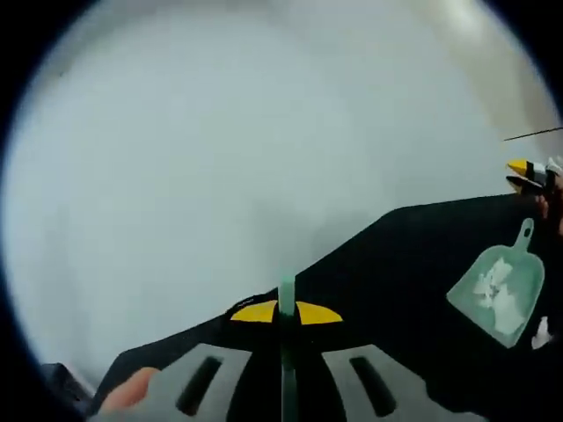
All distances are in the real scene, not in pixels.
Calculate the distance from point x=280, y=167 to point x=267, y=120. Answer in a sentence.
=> Point x=280, y=167 and point x=267, y=120 are 16.4cm apart.
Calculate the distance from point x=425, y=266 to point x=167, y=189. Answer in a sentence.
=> Point x=425, y=266 and point x=167, y=189 are 61.7cm apart.
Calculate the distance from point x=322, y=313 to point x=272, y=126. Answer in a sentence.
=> Point x=322, y=313 and point x=272, y=126 are 55.6cm apart.
